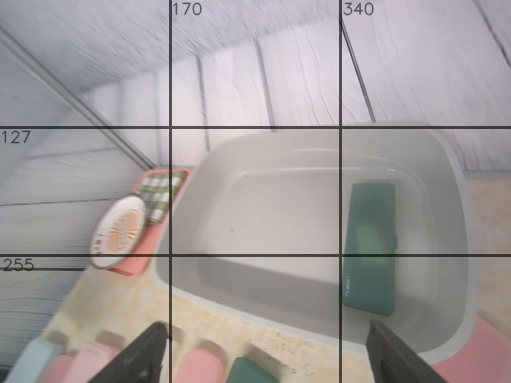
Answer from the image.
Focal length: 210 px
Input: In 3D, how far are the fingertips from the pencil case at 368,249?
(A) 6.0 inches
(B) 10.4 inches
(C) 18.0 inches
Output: (B) 10.4 inches
